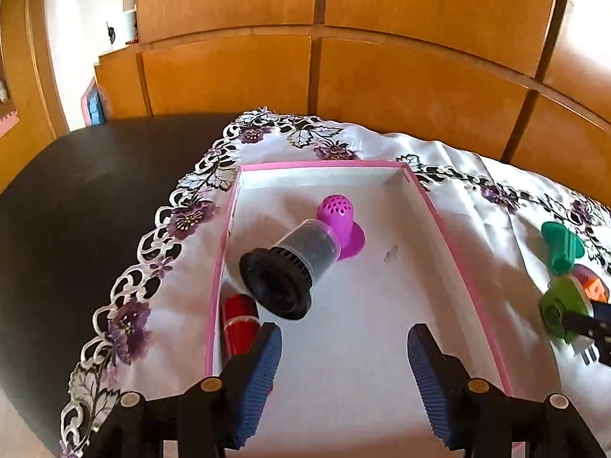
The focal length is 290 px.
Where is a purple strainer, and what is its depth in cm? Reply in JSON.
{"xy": [336, 210], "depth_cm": 23.3}
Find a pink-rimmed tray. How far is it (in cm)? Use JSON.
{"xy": [344, 430], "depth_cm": 16.2}
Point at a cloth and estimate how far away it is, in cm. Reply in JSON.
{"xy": [146, 345], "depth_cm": 18.0}
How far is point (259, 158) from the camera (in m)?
0.351
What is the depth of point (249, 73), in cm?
42.7
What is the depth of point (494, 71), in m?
0.364
